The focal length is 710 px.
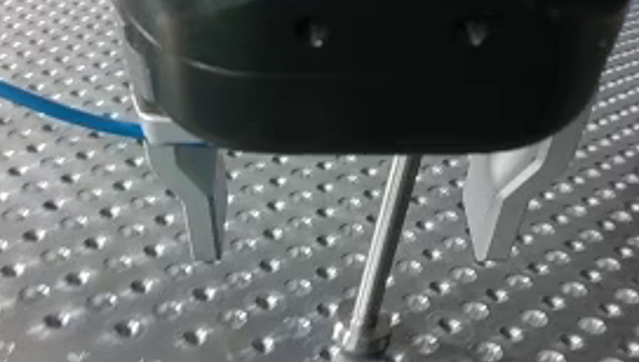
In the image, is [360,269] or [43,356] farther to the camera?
[360,269]

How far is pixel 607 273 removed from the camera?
27.5cm

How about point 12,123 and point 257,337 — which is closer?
point 257,337

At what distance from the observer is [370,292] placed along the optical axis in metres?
0.208

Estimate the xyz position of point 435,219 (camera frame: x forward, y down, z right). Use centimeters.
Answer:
(29.0, 1.6, 4.7)

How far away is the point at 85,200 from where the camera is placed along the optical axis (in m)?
0.264

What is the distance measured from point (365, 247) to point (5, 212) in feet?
0.423

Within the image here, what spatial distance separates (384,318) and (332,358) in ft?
0.074

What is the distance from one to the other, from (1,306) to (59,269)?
0.024 metres

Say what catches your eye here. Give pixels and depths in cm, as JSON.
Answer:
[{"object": "thin post", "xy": [379, 259], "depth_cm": 20.4}]

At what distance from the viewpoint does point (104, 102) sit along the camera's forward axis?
33.9 centimetres

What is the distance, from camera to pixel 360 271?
9.83 inches

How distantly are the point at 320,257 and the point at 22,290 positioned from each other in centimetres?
9.9

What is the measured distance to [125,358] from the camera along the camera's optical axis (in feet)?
0.642

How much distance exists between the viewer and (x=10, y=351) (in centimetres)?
19.1

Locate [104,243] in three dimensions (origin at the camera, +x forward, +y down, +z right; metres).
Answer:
(0.241, 0.021, -0.074)

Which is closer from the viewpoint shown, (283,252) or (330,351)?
(330,351)

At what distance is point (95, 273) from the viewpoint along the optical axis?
22.5cm
